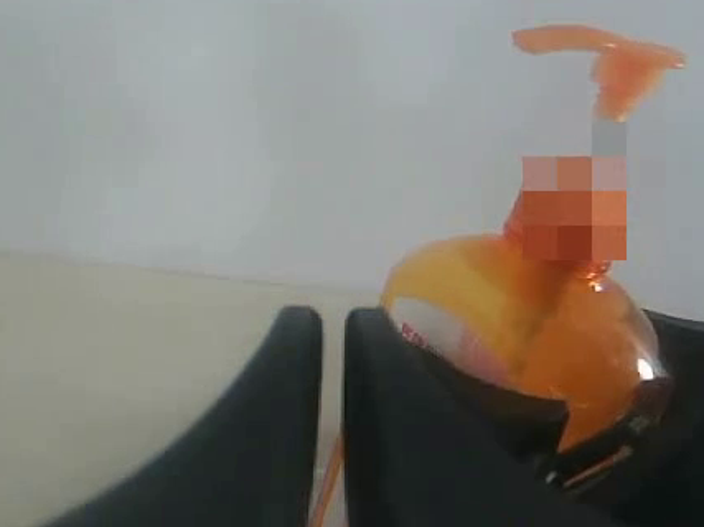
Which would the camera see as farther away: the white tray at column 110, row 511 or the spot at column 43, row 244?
No white tray in view.
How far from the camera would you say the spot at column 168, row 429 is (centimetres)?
46.7
